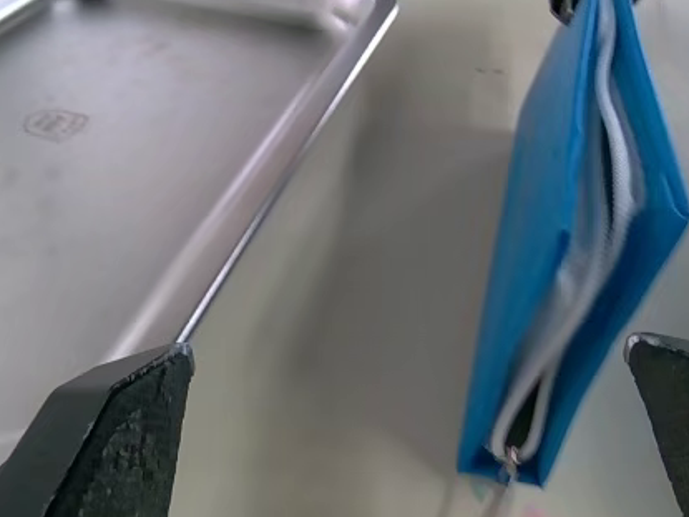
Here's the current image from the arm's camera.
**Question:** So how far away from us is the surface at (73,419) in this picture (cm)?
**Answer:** 6.9 cm

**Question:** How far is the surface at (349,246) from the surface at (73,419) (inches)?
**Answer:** 6.1 in

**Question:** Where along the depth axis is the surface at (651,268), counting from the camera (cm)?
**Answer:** 10.5 cm

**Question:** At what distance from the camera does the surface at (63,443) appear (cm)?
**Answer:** 6.5 cm

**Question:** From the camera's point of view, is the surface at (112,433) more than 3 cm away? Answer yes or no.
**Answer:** Yes

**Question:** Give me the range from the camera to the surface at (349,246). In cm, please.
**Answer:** 21.9 cm

